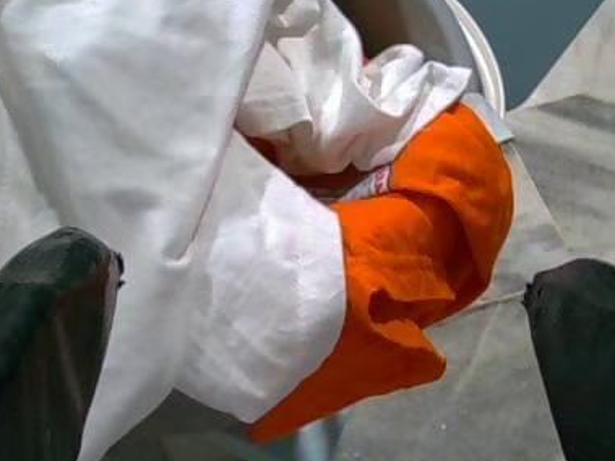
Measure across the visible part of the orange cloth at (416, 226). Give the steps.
Real size ≈ 15.4 cm
Edge pixels: (351, 403), (462, 105)
Size in pixels = sqrt((462 - 351)^2 + (403 - 105)^2) = 318 px
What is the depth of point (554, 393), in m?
0.096
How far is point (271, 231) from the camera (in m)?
0.262
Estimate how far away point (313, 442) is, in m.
0.550
